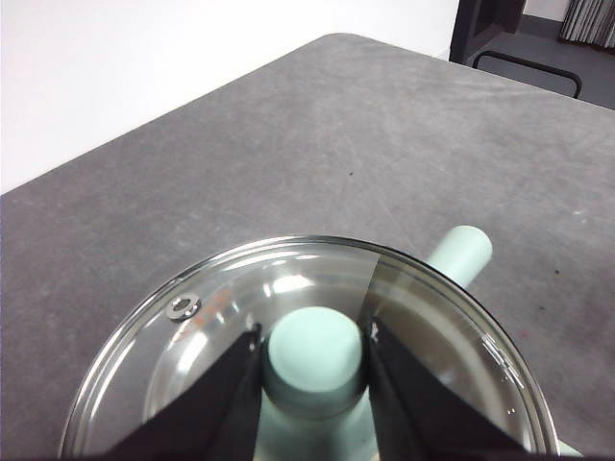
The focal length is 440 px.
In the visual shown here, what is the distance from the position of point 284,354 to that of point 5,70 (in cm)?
49.1

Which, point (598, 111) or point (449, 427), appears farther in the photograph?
point (598, 111)

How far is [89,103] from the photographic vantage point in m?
0.530

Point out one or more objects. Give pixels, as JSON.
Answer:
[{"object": "glass lid", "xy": [221, 316]}]

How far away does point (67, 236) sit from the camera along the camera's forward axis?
1.465 ft

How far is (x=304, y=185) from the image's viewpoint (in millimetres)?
510

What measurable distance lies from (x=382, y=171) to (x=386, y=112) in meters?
0.138

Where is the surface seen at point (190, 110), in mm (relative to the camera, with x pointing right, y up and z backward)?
(-177, 172, -627)

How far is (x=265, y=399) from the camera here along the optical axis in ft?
0.405

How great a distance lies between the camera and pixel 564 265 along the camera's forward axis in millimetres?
427

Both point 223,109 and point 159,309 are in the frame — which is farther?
point 223,109

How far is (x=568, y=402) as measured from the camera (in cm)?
33.0

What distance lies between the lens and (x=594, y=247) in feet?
1.456

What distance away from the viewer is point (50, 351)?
13.96 inches

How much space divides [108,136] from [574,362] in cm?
57.1

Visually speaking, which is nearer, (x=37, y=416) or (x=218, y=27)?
(x=37, y=416)

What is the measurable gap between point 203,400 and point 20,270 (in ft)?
1.384

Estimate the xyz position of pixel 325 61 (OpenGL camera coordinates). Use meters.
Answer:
(0.018, 0.288, -0.743)
